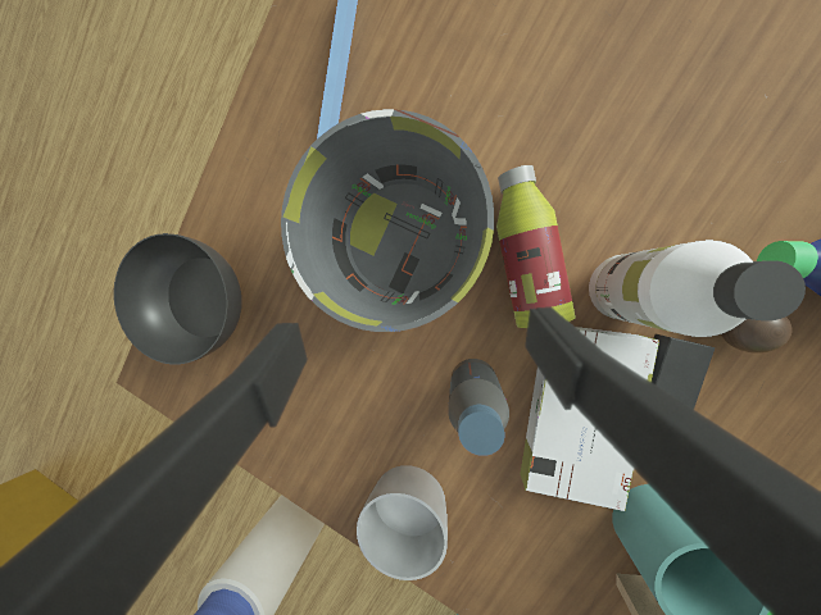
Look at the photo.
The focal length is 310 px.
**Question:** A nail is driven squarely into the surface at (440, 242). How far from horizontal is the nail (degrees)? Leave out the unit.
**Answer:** 90

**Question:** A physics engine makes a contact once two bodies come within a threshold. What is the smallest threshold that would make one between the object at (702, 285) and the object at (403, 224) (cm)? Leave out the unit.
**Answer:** 10.2

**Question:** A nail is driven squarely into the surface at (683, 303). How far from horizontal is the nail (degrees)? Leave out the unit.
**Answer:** 33

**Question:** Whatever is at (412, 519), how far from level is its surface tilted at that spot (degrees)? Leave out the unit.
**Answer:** 0

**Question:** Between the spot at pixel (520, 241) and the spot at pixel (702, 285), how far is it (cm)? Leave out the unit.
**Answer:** 11.7

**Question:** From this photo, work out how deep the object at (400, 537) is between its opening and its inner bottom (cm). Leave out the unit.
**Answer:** 4.4

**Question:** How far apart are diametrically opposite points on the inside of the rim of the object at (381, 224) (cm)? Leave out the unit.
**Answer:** 15.6

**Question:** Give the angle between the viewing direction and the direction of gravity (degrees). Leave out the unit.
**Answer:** 10

